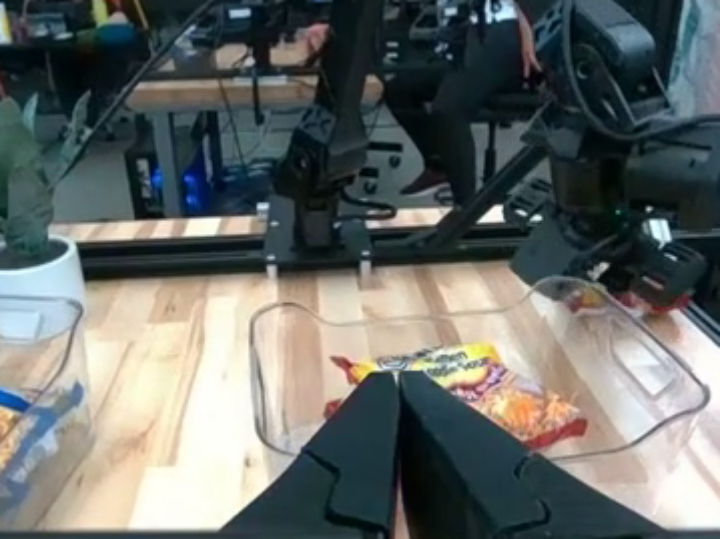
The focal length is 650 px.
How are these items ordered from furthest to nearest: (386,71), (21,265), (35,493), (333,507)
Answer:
(386,71)
(21,265)
(35,493)
(333,507)

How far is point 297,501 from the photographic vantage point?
6.2 centimetres

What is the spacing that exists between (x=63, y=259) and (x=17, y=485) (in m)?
0.308

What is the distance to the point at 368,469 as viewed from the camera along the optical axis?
0.070 metres

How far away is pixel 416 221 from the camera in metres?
0.904

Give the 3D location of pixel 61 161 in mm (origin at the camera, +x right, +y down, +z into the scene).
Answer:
(-293, -106, 626)

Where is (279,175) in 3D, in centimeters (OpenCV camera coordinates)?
(-9.4, -10.8, 75.2)

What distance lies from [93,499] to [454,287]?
455mm

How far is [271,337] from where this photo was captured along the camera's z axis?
65.1 cm

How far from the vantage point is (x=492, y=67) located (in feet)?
8.092

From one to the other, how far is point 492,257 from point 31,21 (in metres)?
3.498

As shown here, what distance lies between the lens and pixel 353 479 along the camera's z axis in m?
0.067

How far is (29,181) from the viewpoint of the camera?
0.568 metres

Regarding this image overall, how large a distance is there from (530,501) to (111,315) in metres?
0.696

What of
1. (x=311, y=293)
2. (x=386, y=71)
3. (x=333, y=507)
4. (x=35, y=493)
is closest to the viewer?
(x=333, y=507)

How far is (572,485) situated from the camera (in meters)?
0.066

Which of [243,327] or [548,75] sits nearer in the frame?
[548,75]

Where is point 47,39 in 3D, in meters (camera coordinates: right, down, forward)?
(-1.678, -1.233, 3.432)

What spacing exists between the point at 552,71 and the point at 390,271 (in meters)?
0.355

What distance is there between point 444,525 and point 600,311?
1.602 ft

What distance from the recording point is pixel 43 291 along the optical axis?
0.630m

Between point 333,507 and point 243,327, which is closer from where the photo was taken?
point 333,507

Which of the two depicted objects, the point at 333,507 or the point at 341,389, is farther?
the point at 341,389
